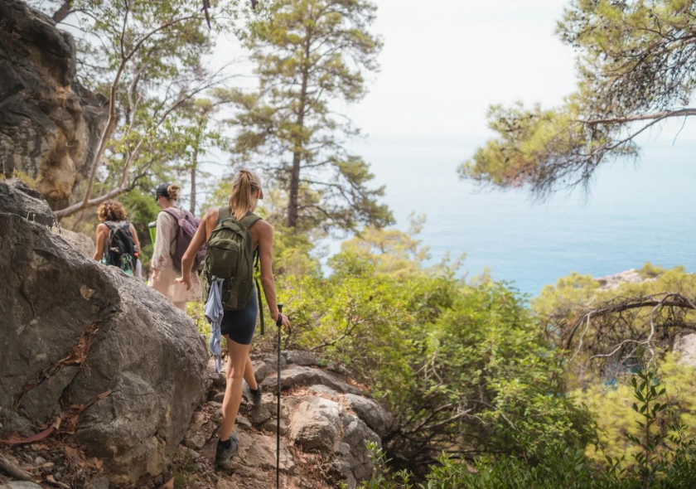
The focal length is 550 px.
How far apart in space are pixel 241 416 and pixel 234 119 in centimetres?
1536

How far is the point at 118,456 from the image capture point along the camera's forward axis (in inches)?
112

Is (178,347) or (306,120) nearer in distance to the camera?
(178,347)

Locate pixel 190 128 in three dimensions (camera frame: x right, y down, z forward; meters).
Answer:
(-2.79, -2.06, 9.76)

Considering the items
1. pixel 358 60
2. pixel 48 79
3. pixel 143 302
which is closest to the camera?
pixel 143 302

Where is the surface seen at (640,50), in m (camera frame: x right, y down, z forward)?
(3.93, -2.60, 7.39)

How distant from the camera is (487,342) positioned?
6832 mm

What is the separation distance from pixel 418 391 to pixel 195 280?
3.56 m

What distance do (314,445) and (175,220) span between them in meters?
2.16

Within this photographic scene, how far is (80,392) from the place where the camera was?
285 cm

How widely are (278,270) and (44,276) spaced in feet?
44.4

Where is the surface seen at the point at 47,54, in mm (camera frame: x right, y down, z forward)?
(-5109, -3235, 9383)

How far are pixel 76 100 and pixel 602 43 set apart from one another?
8944 mm

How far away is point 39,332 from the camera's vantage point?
2.74 meters

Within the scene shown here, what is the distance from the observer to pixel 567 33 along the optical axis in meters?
7.97

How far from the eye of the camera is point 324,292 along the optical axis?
23.1 ft

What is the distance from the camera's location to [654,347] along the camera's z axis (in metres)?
7.09

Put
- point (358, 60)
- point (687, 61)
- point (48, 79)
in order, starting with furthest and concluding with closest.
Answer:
1. point (358, 60)
2. point (48, 79)
3. point (687, 61)

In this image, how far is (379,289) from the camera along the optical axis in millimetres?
6078

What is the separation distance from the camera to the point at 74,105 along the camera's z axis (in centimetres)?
1013

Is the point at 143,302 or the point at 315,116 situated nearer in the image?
the point at 143,302

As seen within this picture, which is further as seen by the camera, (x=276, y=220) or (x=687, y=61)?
(x=276, y=220)

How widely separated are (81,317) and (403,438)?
4754mm
